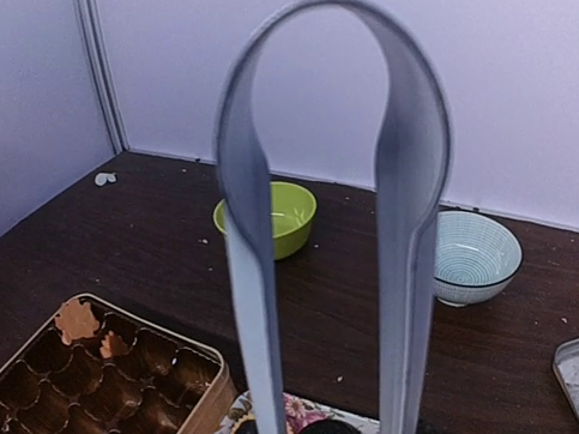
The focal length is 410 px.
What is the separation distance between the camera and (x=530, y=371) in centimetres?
28.6

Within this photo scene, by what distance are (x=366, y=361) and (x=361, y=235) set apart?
0.587 feet

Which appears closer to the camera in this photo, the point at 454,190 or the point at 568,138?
the point at 568,138

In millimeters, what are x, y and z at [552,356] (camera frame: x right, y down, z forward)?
(229, 125, 292)

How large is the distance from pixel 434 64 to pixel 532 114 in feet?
0.44

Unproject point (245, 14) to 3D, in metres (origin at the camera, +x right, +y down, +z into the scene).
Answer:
(-0.068, -0.286, 0.530)

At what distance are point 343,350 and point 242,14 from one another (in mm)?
461

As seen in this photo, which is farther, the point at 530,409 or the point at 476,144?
the point at 476,144

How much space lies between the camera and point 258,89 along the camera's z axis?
0.58 m

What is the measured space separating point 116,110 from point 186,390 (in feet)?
2.16

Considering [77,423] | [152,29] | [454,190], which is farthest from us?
[152,29]

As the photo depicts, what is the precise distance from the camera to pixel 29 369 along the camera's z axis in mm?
285

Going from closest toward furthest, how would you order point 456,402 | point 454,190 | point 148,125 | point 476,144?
point 456,402 < point 476,144 < point 454,190 < point 148,125

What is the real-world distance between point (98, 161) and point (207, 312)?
554 millimetres

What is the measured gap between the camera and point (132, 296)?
1.387 ft

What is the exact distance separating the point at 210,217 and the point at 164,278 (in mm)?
121

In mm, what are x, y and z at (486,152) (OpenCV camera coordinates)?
(246, -82, 467)

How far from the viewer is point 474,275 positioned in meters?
0.37

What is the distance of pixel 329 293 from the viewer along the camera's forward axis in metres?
0.40

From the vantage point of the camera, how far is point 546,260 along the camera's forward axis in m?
0.39

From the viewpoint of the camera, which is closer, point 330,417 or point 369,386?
point 330,417

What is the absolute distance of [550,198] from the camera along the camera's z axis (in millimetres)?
449

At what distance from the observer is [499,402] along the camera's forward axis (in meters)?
0.27
